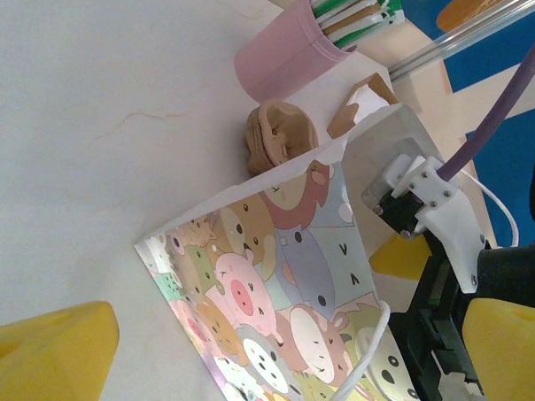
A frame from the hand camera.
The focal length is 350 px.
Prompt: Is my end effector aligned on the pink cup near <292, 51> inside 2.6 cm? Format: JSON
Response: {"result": false}

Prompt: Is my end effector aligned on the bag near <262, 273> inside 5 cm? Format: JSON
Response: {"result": false}

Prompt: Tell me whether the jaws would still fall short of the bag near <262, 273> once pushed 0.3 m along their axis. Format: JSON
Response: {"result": false}

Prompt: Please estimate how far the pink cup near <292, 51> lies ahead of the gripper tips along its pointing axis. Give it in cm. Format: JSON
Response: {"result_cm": 42.4}

